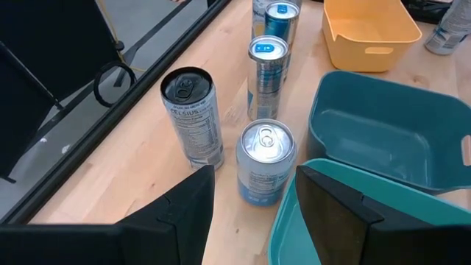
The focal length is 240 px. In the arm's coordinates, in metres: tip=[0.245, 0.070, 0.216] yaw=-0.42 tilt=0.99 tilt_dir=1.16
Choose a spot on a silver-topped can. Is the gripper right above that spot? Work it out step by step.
Silver-topped can: at (266, 162)
Where the gripper would land: (249, 260)
Gap right in the image ≈ 0.016 m
Gap up in the image ≈ 0.069 m
Image right, in the arm's axes = (cos(yaw), sin(yaw)) = (cos(-0.42), sin(-0.42)) = (0.913, -0.408)
Image up, in the arm's axes = (-sin(yaw), cos(yaw)) = (0.408, 0.913)
Move = gap right * image right + gap up * image up = 0.016 * (0.913, -0.408) + 0.069 * (0.408, 0.913) = (0.043, 0.056) m
Goal = tip + move = (0.245, 0.070) + (0.043, 0.056) = (0.288, 0.126) m
Length of the move = sqrt(0.043^2 + 0.056^2) = 0.071 m
Lined up (within 0.02 m)? 0.071 >= 0.02, so no
